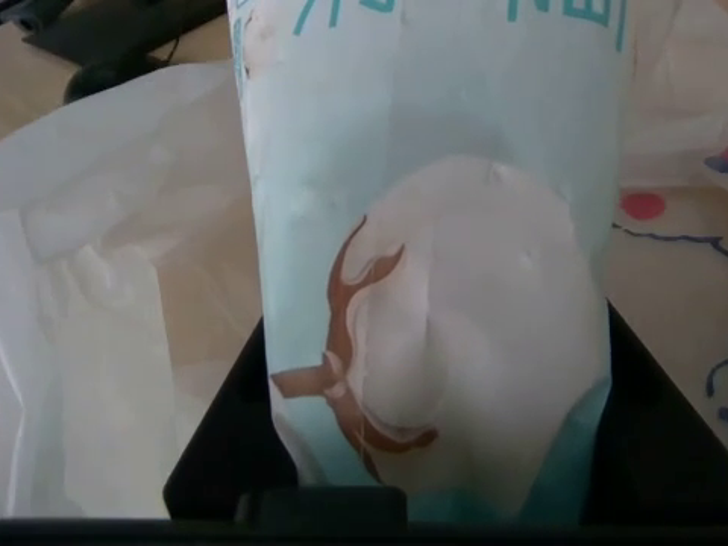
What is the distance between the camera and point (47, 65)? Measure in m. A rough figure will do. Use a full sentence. The estimated depth of point (47, 65) from the camera is 0.56 meters.
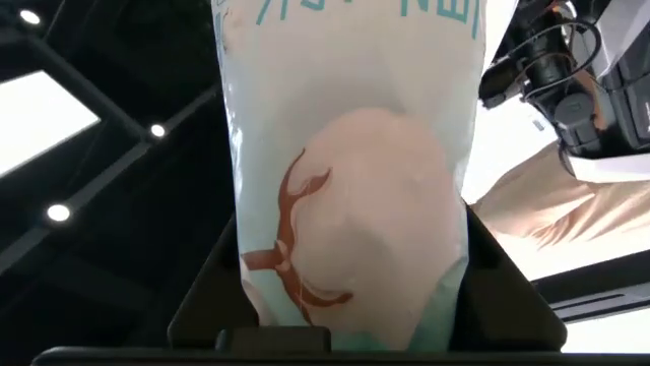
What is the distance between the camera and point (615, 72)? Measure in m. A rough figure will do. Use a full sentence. The estimated depth of point (615, 72) from the camera is 0.46 meters.
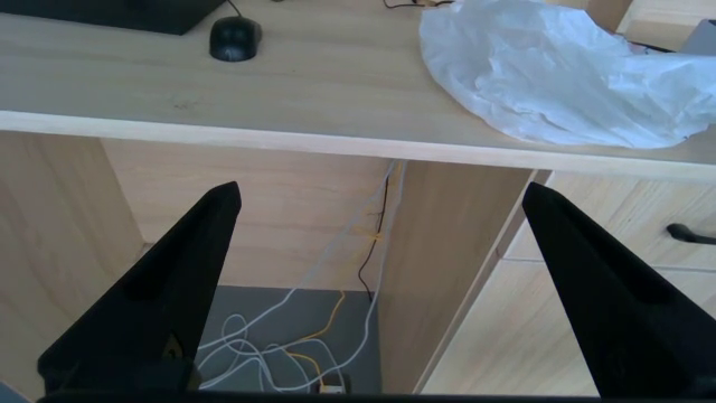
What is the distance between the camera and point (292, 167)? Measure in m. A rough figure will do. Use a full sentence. The estimated depth of point (292, 167) from the camera is 0.86 meters.
